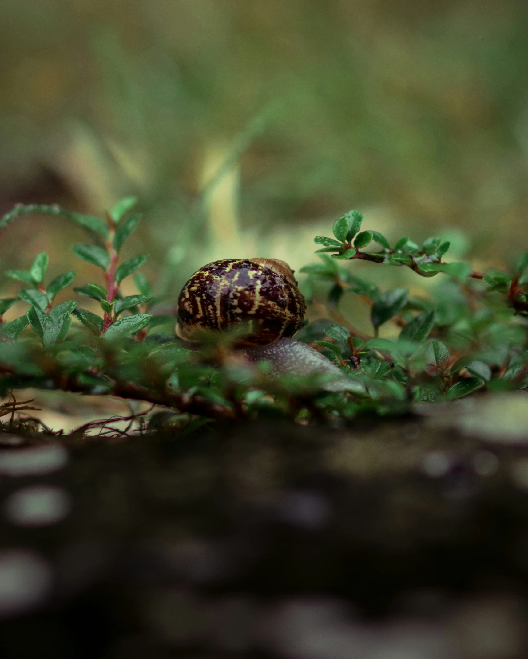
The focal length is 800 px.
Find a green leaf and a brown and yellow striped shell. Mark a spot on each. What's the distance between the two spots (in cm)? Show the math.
Green leaf: pixel (127, 326), depth ≈ 17.4 cm
Brown and yellow striped shell: pixel (241, 300), depth ≈ 19.5 cm
Difference in the image plane ≈ 2.5 cm
Depth difference = 19.5 - 17.4 = 2.1 cm
Distance = √(difference in the image plane² + depth difference²) = √(2.5² + 2.1²) = 3.3 cm
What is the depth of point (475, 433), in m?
0.15
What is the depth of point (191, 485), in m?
0.14
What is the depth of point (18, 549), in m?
0.13
